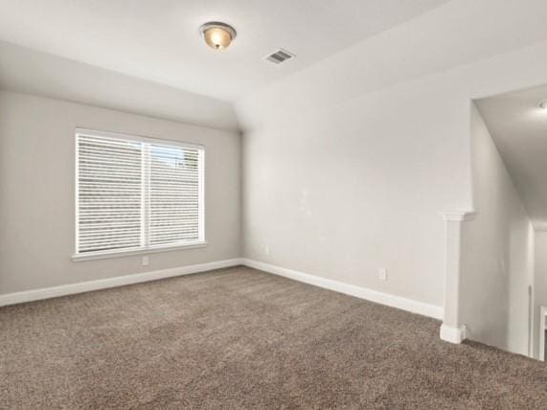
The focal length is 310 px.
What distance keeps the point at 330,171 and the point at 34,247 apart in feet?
12.5

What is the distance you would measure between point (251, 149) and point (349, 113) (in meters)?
2.08

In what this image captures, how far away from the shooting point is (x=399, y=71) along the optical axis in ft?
10.6

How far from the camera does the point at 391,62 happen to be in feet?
10.4

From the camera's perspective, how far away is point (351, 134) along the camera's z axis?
394 centimetres

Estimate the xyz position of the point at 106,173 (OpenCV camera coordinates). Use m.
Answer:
(-2.30, -0.43, 4.28)

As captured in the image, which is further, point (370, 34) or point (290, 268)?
point (290, 268)

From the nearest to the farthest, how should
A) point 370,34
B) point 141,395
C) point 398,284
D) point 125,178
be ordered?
point 141,395, point 370,34, point 398,284, point 125,178

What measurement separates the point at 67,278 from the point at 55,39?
277 cm

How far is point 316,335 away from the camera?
278cm

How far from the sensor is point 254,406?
1818mm

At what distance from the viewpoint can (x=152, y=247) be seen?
4673 millimetres

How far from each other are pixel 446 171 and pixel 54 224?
4585mm

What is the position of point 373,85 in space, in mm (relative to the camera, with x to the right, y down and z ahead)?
(1150, -1377, 3558)

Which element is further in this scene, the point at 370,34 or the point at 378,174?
the point at 378,174

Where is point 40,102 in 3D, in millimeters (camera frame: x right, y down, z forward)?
(-2813, -1235, 3750)

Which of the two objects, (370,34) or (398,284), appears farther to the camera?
(398,284)

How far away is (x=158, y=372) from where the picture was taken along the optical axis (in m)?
2.18

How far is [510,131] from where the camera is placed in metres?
3.28

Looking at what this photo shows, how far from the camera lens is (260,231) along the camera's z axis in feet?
17.6

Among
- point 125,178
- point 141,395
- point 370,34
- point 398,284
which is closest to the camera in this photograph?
point 141,395

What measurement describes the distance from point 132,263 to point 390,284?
3529 mm

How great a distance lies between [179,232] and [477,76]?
4379 millimetres
